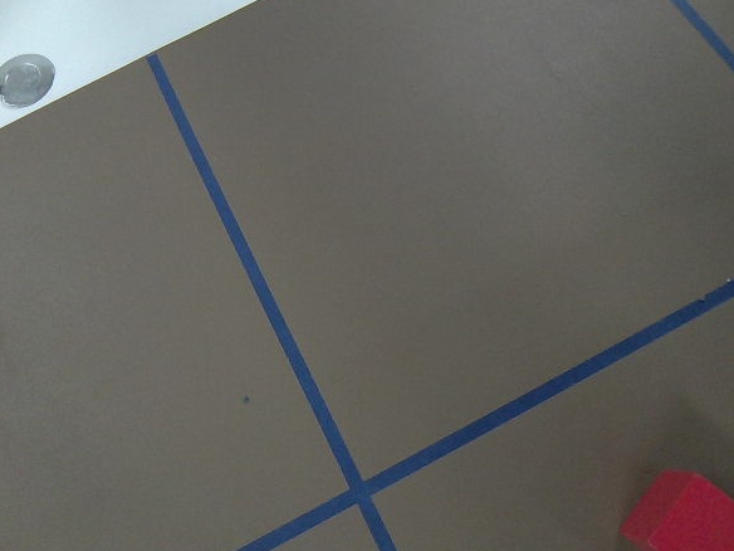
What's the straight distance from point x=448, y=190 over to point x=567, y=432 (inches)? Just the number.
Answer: 8
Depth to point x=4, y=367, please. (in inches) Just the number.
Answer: 17
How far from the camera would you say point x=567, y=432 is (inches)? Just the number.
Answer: 15
